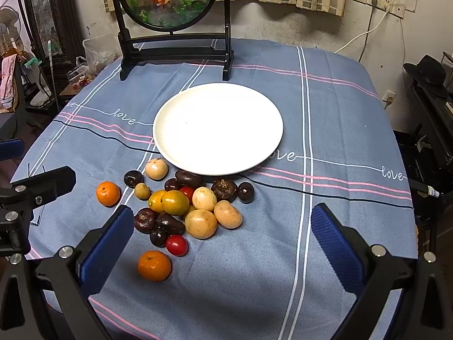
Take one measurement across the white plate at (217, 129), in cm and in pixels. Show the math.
True span ≈ 25.7 cm
Edges: (153, 134), (283, 124)
Span in the image = √((283 - 153)² + (134 - 124)²) = 130 px
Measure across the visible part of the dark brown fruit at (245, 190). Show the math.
True span ≈ 3.4 cm
Edges: (245, 182), (245, 203)
Span in the image = 203 - 182 = 21 px
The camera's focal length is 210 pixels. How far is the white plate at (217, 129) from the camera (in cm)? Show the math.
Distance = focal length · true span / span in the image = 210 · 25.7 / 130 = 41.5 cm
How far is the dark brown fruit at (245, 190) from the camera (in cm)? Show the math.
Distance = focal length · true span / span in the image = 210 · 3.4 / 21 = 34.0 cm
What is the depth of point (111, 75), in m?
0.628
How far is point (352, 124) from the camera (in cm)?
42.3
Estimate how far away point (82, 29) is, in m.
1.294
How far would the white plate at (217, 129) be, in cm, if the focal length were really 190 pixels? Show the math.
Distance = focal length · true span / span in the image = 190 · 25.7 / 130 = 37.6 cm
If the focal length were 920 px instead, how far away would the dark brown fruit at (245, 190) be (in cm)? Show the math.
Distance = focal length · true span / span in the image = 920 · 3.4 / 21 = 149.0 cm
